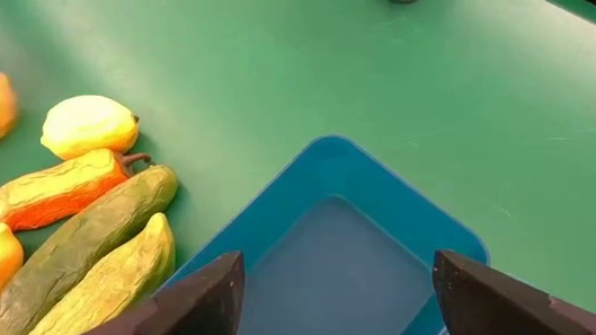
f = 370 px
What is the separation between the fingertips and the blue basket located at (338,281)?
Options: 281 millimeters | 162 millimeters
162 millimeters
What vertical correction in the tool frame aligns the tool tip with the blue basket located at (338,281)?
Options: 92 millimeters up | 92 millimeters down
92 millimeters down
